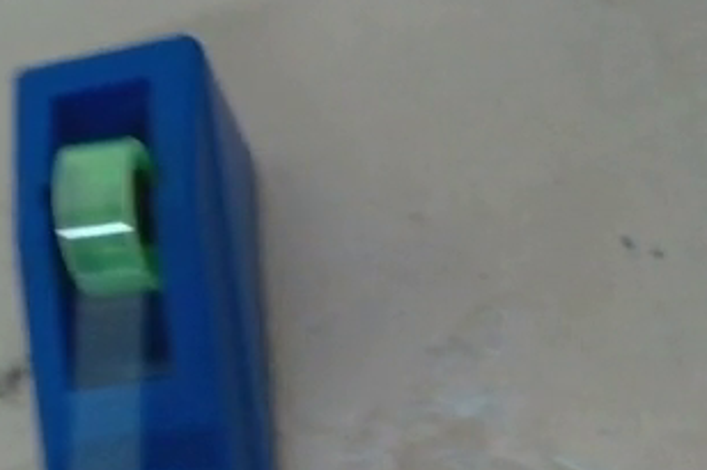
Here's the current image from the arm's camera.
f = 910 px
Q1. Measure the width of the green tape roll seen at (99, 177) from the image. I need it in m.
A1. 0.024 m.

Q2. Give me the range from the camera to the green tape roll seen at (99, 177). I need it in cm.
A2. 23.4 cm.

